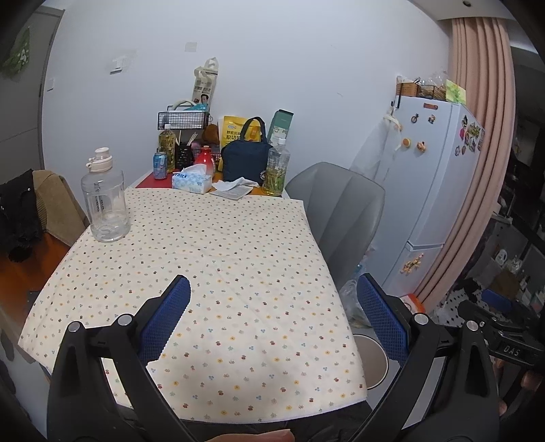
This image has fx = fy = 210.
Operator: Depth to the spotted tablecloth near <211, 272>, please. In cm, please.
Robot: The camera is 42.5 cm from the spotted tablecloth near <211, 272>.
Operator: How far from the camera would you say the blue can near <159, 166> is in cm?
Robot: Approximately 78.4 cm.
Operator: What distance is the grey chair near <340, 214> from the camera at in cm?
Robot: Estimated at 87.7 cm.
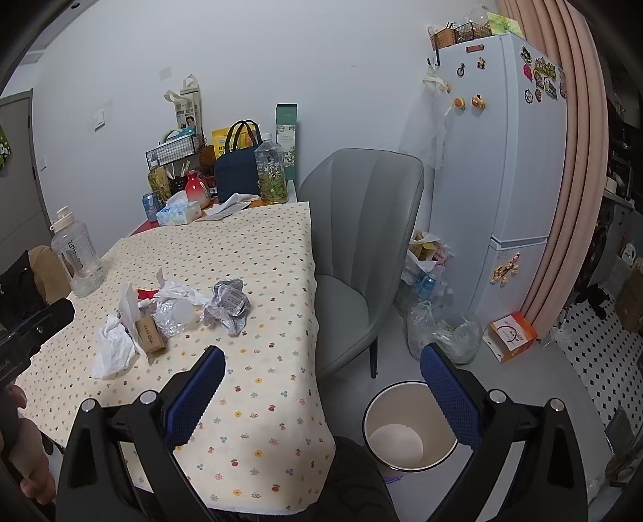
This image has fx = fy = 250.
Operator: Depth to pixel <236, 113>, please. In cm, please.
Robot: The camera is 90.9 cm from pixel <236, 113>.
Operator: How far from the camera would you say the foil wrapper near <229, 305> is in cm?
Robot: Approximately 31.3 cm.
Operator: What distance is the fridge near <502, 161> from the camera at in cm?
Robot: Estimated at 65.3 cm.
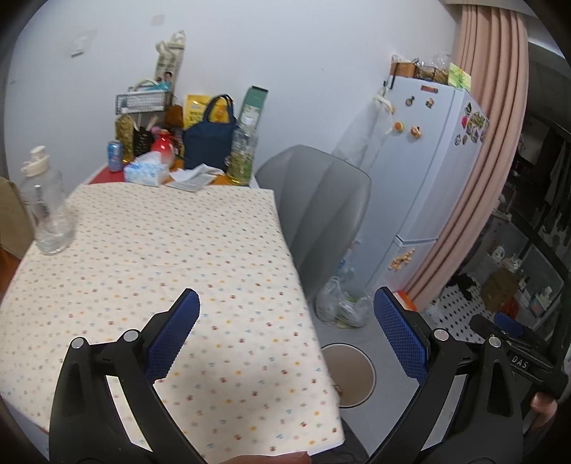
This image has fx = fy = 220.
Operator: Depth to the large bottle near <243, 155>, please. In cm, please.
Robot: The camera is 69.6 cm from the large bottle near <243, 155>.
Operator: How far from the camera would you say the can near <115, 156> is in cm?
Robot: Approximately 59.6 cm.
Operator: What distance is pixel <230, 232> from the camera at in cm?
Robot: Estimated at 51.6 cm.
